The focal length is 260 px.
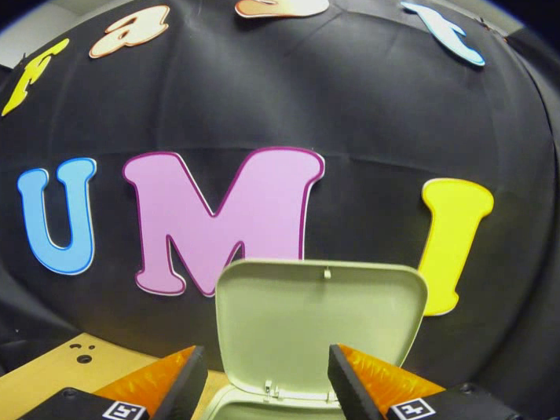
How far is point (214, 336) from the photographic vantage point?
46.9cm

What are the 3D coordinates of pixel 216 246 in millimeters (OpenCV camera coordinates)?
(-109, 70, 417)

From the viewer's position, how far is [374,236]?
39.4 centimetres

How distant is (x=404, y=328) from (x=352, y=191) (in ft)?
0.823

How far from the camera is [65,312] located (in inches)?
20.85

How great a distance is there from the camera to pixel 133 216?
16.47 inches

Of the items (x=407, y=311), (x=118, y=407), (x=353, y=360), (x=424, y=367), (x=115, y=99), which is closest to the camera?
(x=118, y=407)

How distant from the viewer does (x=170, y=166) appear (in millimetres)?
397

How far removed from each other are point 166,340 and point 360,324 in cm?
52.7

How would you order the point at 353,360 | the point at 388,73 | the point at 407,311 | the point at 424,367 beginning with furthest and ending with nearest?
1. the point at 424,367
2. the point at 388,73
3. the point at 407,311
4. the point at 353,360

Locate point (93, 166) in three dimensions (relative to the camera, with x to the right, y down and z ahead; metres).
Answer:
(-0.370, -0.116, 0.401)

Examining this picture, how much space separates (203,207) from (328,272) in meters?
0.277

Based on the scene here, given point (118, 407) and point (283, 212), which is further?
point (283, 212)

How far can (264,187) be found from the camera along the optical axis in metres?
0.396

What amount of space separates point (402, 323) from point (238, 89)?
1.422 feet

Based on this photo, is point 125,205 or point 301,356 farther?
point 125,205

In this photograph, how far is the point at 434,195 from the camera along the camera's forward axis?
0.368 m

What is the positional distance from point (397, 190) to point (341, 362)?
1.111 ft

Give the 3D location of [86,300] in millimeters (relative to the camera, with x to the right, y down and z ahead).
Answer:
(-523, 256, 487)

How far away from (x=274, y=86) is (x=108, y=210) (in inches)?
15.90

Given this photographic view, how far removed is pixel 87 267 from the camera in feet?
1.462

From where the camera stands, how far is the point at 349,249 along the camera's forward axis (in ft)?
1.315

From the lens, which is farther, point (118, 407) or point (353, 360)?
point (353, 360)
